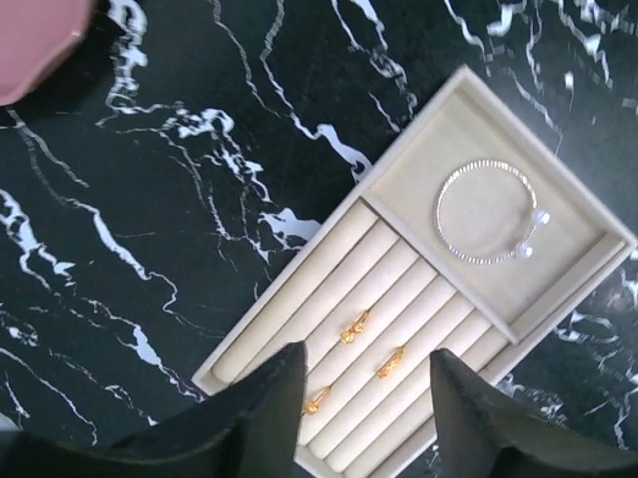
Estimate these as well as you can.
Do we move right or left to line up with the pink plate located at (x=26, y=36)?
left

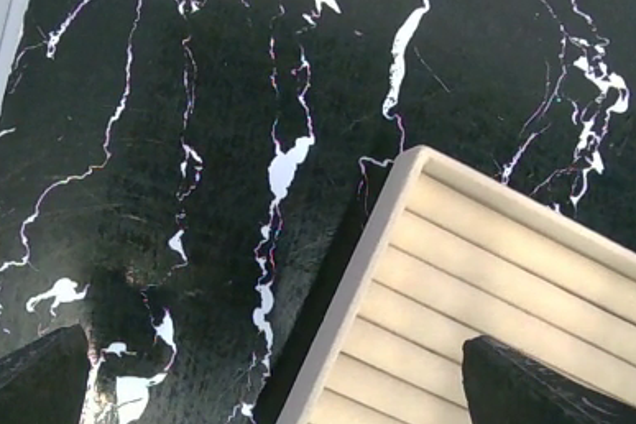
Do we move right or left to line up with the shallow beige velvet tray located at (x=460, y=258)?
right

